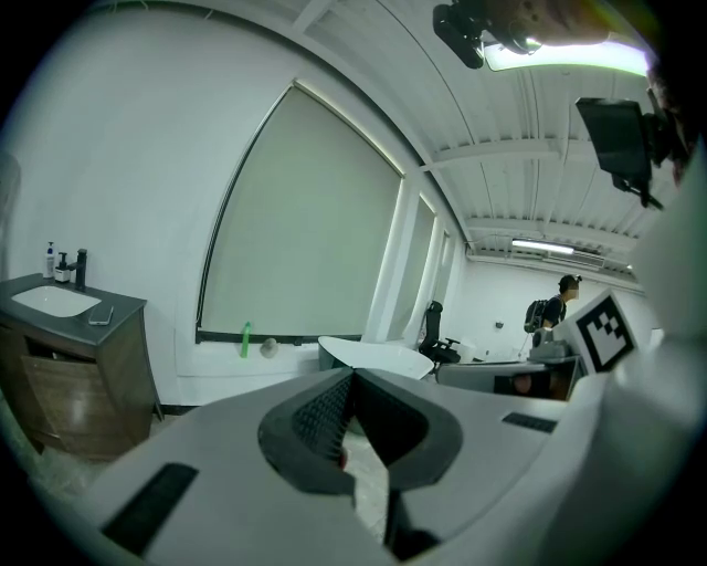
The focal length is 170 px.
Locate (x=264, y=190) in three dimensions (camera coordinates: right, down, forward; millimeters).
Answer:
(-579, -633, 950)

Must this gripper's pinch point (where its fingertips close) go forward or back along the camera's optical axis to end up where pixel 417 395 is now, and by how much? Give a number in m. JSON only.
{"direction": "back", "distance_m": 0.040}

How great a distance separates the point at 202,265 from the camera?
2.433 feet

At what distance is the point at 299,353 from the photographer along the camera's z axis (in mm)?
1277

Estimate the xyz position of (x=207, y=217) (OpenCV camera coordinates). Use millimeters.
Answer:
(-729, -347, 652)

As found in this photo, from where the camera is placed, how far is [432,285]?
248.8 centimetres

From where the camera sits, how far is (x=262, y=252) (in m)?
1.03

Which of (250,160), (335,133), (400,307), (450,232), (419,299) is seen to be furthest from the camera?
(450,232)

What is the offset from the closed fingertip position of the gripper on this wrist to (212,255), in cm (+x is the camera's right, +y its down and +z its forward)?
(-85.1, -23.5, 72.5)

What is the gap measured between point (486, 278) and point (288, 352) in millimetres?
4516

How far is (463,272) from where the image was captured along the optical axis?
3.70 metres

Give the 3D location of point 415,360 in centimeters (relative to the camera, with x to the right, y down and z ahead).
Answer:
(66.9, 78.5, 159.1)

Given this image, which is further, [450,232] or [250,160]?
[450,232]

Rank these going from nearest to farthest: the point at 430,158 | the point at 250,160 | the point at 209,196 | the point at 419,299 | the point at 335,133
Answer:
the point at 209,196 → the point at 250,160 → the point at 335,133 → the point at 430,158 → the point at 419,299

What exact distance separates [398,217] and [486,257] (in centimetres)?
310.0

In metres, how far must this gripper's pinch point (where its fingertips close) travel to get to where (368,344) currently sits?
1.53

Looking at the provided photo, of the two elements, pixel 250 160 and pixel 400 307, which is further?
pixel 400 307

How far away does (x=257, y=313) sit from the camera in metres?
1.08

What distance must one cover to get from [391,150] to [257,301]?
1959mm

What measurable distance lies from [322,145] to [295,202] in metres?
0.57

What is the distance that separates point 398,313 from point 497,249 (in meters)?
3.60

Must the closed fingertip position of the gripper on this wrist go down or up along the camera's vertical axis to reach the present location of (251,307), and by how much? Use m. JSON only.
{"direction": "down", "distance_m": 0.099}

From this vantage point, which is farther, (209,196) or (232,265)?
(232,265)

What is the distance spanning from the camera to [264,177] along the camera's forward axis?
0.93m

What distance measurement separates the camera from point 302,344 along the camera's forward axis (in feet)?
4.67

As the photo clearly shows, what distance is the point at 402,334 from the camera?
246.9cm

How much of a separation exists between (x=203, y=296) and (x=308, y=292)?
0.75 meters
